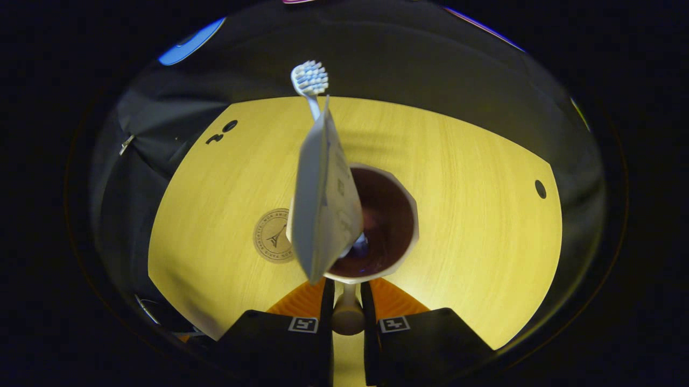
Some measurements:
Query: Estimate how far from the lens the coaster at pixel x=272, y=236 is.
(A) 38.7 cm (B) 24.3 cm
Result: (B) 24.3 cm
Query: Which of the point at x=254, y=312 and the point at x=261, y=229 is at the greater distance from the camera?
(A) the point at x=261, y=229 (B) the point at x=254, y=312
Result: (A) the point at x=261, y=229
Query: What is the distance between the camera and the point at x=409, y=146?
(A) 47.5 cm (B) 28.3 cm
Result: (B) 28.3 cm
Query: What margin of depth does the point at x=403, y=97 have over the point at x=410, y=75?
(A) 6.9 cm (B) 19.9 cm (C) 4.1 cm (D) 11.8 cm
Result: (A) 6.9 cm
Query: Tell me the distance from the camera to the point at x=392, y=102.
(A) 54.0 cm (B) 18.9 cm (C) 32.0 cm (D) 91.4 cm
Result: (C) 32.0 cm
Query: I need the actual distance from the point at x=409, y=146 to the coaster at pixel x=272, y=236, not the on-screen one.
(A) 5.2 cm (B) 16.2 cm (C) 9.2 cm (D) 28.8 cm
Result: (D) 28.8 cm
